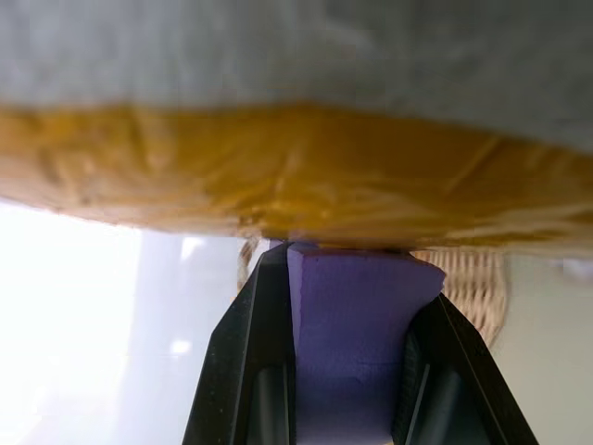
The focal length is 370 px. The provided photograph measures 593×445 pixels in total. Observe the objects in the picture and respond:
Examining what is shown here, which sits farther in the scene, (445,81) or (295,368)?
(295,368)

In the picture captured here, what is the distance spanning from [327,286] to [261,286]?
0.016 meters

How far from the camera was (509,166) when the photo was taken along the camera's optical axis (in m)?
0.050

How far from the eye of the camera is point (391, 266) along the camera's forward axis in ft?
0.212

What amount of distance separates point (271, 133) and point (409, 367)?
1.95 inches

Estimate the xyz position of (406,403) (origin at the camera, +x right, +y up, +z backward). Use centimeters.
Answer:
(2.1, -3.4, -6.8)

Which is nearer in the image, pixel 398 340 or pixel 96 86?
pixel 96 86

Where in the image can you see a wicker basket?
(467, 287)

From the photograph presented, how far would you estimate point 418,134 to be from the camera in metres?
0.046

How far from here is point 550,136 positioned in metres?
0.045

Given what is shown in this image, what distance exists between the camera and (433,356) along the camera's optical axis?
0.205 feet

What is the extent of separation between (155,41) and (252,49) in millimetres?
11

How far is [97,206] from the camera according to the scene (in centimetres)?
7.2

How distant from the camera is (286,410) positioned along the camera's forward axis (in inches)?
2.38

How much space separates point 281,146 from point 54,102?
29 mm

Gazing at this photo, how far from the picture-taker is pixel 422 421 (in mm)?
65

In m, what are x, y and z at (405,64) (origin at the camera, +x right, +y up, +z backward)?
(0.013, 0.018, -0.042)
